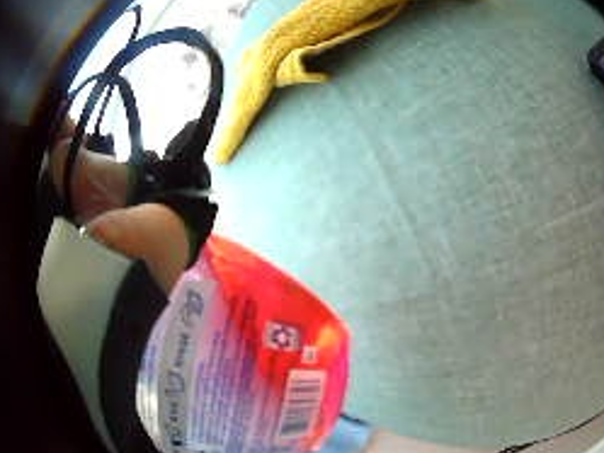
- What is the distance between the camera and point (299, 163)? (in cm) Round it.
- Point (299, 163) sits about 16 centimeters away.
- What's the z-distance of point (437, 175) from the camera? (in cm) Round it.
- Depth: 8 centimeters.
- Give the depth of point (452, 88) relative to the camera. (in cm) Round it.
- Roughly 6 centimeters from the viewpoint.
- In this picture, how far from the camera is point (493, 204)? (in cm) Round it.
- That's 6 centimeters.
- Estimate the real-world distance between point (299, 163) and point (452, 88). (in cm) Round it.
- Just about 13 centimeters.
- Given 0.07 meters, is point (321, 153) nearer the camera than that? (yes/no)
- No.
